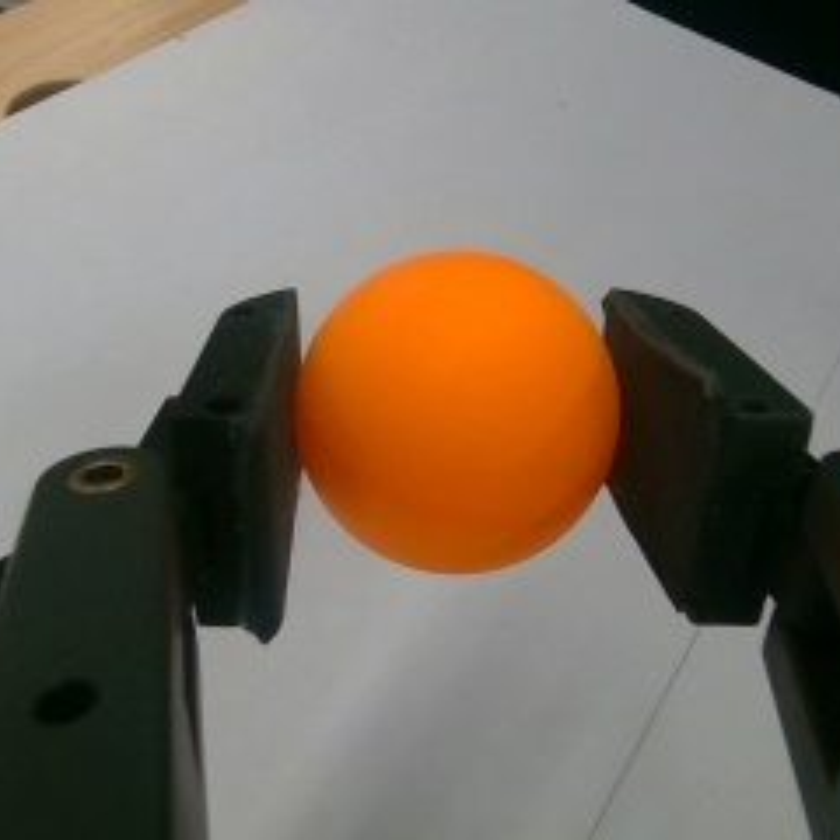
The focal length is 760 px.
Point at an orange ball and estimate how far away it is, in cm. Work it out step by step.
Pixel: (456, 400)
Endpoints: (456, 253), (456, 572)
Span in pixels = 572 − 253 = 319 px
Actual span ≈ 4.4 cm
Distance = focal length × actual span ÷ span in pixels = 760 × 4.4 ÷ 319 = 10.5 cm
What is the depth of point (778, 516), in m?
0.08
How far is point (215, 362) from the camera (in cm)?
9.4
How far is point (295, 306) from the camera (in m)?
0.12
